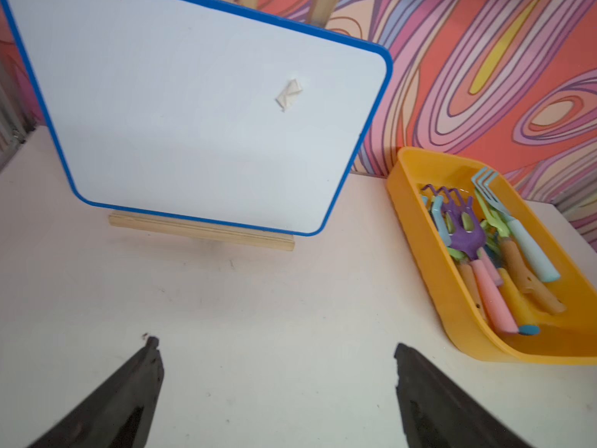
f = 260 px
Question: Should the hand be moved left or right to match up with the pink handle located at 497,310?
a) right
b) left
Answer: a)

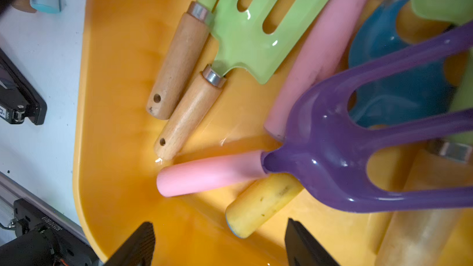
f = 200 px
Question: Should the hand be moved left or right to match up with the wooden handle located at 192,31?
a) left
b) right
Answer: a)

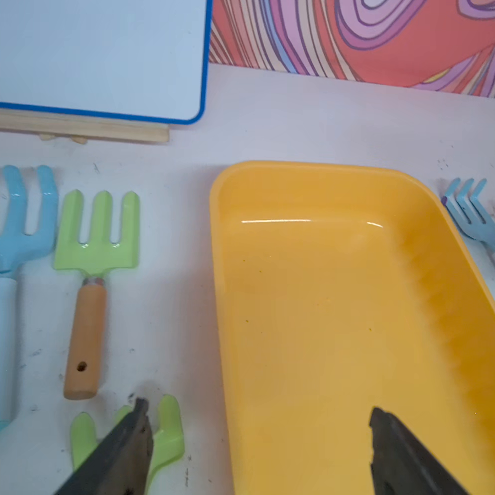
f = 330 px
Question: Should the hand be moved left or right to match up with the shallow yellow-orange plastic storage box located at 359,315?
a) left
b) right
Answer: b)

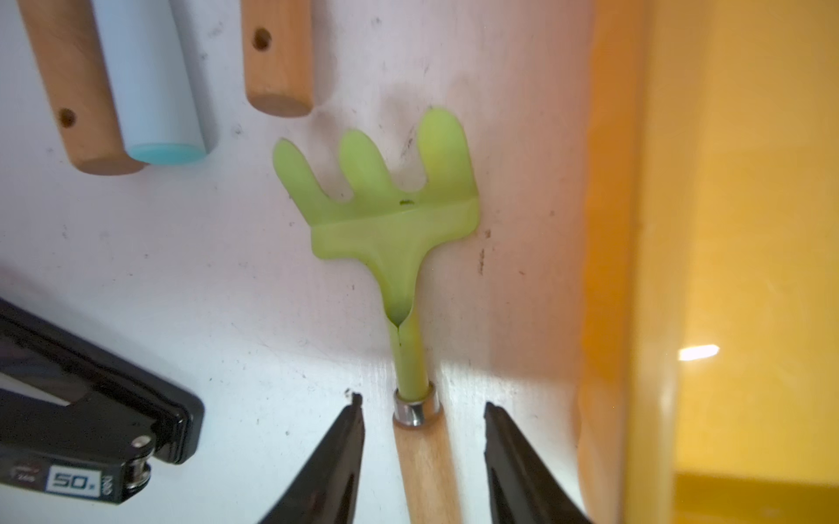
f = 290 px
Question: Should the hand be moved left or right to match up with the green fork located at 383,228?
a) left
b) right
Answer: a)

